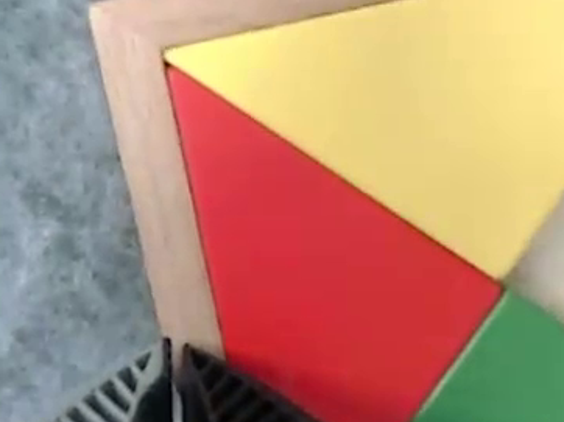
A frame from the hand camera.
What is the depth value of the surface at [38, 97]? I need it in centimetres. Use a full sentence.
Along the camera's viewing axis, the surface at [38, 97] is 11.9 centimeters out.
What is the depth value of the surface at [142, 168]? I need it in centimetres. Use a full sentence.
Along the camera's viewing axis, the surface at [142, 168] is 11.9 centimeters out.
What is the depth value of the surface at [287, 253]? I need it in centimetres. Use a full sentence.
Along the camera's viewing axis, the surface at [287, 253] is 12.1 centimeters out.
What is the depth value of the surface at [173, 133]? I need it in centimetres. Use a full sentence.
Along the camera's viewing axis, the surface at [173, 133] is 11.8 centimeters out.
What is the depth value of the surface at [237, 33]? I need it in centimetres. Use a full sentence.
Along the camera's viewing axis, the surface at [237, 33] is 11.7 centimeters out.
What is the depth value of the surface at [116, 94]? I need it in centimetres. Use a full sentence.
Along the camera's viewing axis, the surface at [116, 94] is 11.9 centimeters out.
Let me know whether the surface at [67, 344] is farther from the camera than 20 centimeters.
No
